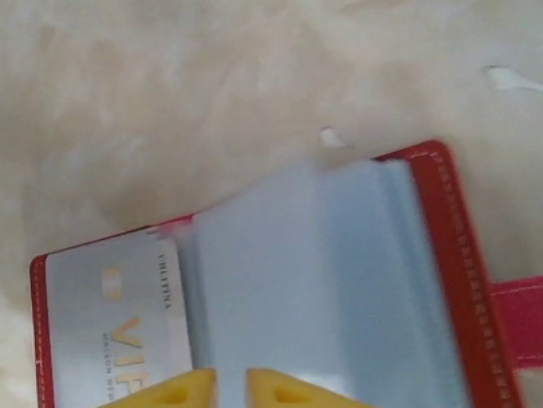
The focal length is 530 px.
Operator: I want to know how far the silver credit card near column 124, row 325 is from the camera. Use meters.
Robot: About 0.177 m.
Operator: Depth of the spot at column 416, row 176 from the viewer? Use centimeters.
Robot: I'd say 15.0 cm.
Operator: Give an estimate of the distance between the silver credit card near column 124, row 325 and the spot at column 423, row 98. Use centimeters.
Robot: Close to 12.1 cm.
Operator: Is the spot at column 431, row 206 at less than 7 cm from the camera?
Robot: no
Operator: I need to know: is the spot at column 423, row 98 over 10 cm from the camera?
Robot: yes
